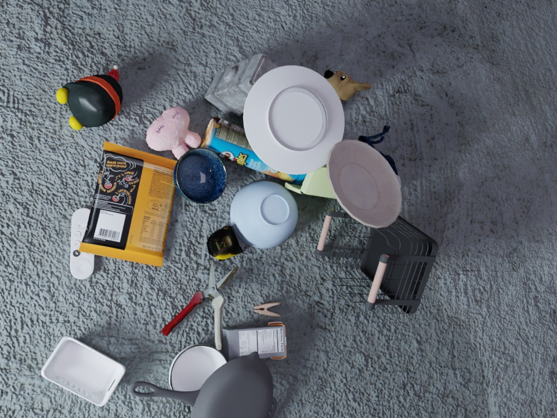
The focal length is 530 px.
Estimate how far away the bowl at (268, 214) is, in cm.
112.6
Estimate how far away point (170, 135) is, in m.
1.07
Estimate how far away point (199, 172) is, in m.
1.06
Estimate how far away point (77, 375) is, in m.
0.95
